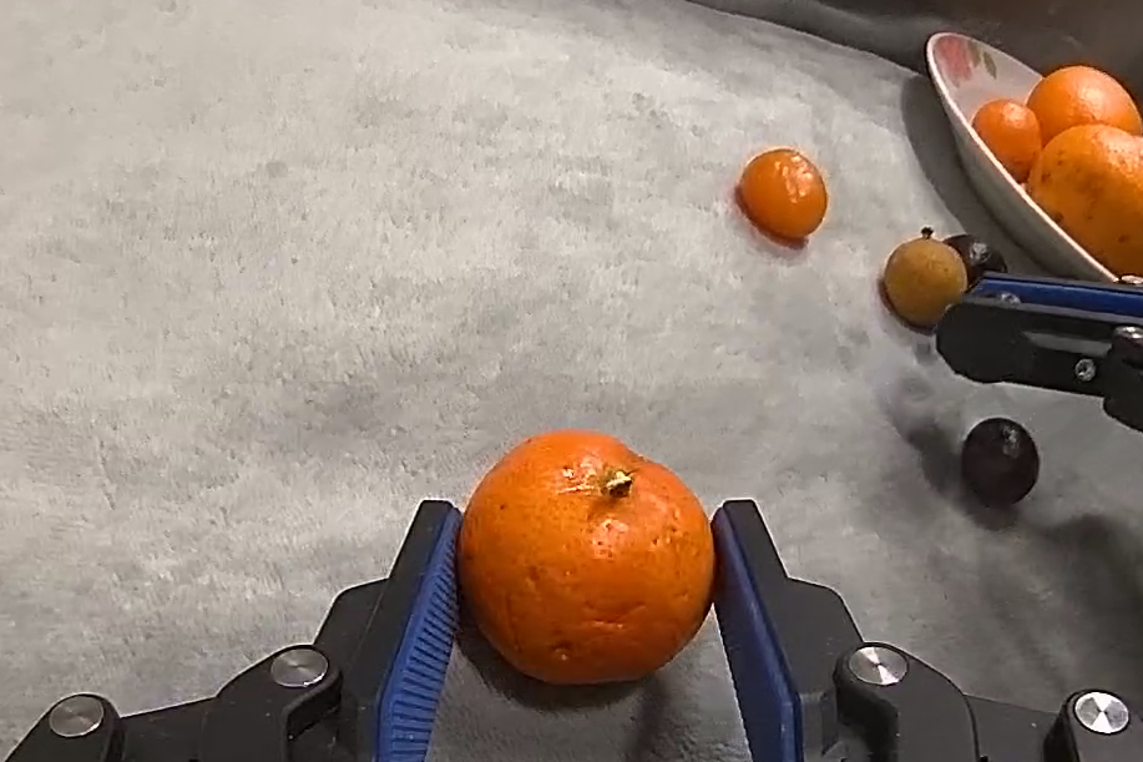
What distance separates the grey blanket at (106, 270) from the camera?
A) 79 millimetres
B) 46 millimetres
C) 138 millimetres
C

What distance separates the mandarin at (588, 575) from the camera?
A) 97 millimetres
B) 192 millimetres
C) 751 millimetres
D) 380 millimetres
A

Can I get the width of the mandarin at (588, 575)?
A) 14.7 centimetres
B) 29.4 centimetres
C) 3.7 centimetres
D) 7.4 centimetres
C

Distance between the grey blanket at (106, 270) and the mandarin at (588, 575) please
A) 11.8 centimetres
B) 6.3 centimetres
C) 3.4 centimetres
A

